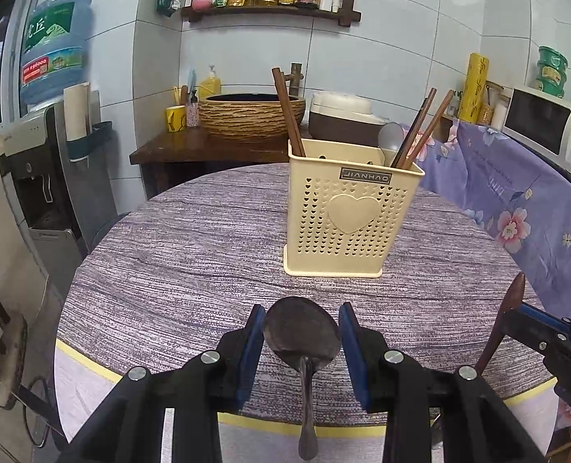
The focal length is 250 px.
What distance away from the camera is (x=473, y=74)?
0.710 metres

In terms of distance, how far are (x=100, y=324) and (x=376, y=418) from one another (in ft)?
1.021

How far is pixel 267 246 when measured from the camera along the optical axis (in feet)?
1.172

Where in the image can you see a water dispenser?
(48,167)

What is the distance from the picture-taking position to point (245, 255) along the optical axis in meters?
0.340

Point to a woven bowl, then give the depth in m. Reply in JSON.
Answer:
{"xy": [253, 114], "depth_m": 0.692}

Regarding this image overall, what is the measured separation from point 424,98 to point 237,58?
0.918 m

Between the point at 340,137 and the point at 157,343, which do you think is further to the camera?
the point at 340,137

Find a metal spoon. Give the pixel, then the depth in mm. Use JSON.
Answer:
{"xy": [300, 333], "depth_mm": 117}

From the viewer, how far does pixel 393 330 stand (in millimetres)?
250

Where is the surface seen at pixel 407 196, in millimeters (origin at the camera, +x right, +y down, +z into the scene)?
(129, -39, 245)

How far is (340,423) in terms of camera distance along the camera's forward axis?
0.167m

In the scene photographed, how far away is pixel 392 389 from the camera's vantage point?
63 millimetres

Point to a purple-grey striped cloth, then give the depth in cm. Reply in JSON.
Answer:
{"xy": [204, 266], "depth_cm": 31.5}

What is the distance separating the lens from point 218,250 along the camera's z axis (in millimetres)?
343

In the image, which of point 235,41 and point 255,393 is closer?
point 255,393

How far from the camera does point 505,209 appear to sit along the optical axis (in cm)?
59.4

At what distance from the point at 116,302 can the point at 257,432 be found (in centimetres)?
21.8

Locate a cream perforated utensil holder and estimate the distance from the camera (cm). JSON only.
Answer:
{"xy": [345, 221], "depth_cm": 26.5}

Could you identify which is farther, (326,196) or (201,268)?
(201,268)

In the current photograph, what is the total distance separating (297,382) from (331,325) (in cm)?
12.3

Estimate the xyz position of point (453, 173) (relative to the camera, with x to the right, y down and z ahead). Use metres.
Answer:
(0.592, -0.217, 0.733)
